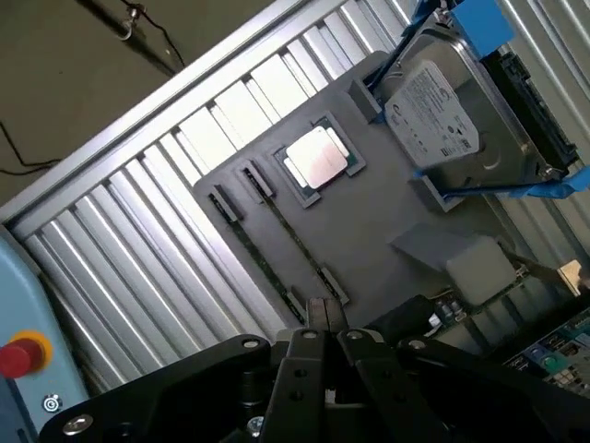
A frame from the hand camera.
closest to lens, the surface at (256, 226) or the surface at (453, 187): the surface at (453, 187)
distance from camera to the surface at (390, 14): 31.5 centimeters
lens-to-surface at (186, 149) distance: 32.7 centimeters
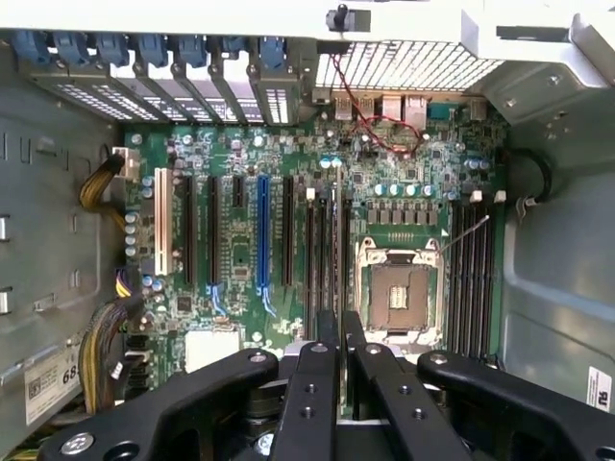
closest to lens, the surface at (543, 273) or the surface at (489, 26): the surface at (489, 26)
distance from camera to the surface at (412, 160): 32.0 centimeters
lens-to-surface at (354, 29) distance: 16.5 centimeters
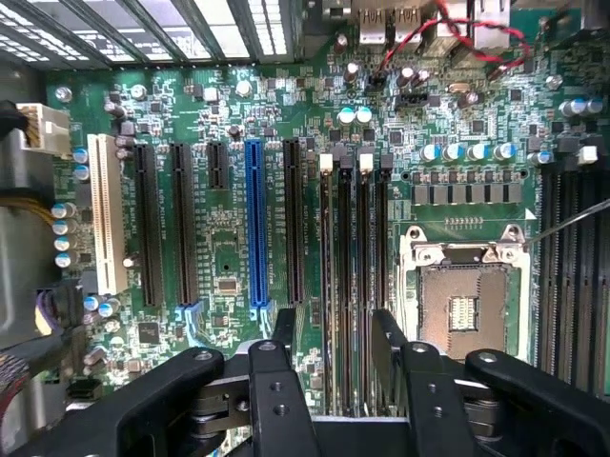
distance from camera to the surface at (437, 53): 20.0 centimeters
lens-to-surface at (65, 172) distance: 21.0 centimeters
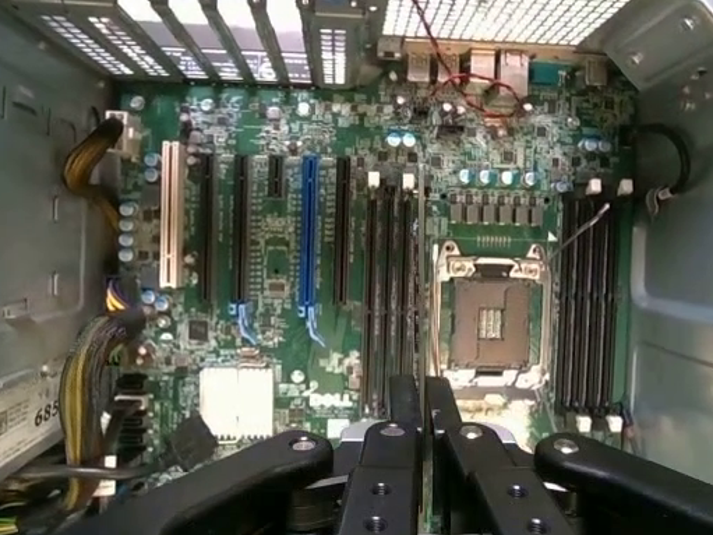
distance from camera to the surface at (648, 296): 33.3 centimeters
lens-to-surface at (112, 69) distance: 31.4 centimeters
